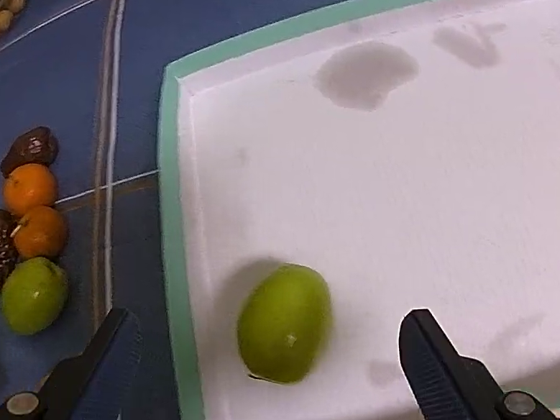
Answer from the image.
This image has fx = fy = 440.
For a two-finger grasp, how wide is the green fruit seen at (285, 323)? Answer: About 0.037 meters.
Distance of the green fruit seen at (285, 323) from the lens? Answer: About 0.167 meters.
